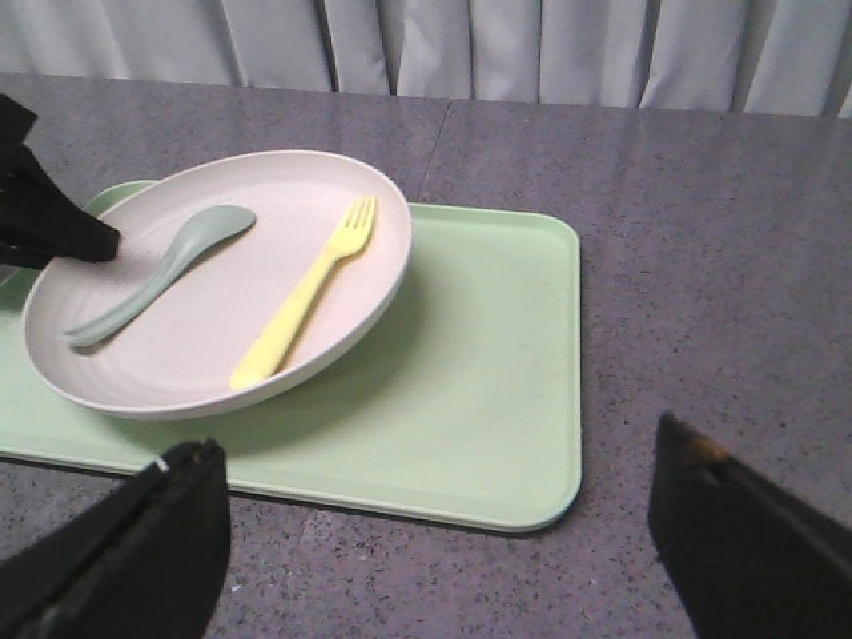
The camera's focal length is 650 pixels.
Which way is the tray at (x=445, y=420) from the fingertips, left or right, and how far? Answer in a sentence. Answer: The arm's lateral step to align the jaws with the tray at (x=445, y=420) is 8 mm to the right.
In the approach direction, what's the distance between the fingertips and the tray at (x=445, y=420)? Answer in a sentence. Answer: Moving straight along its axis, the tool tip reaches the level of the tray at (x=445, y=420) after 209 mm.
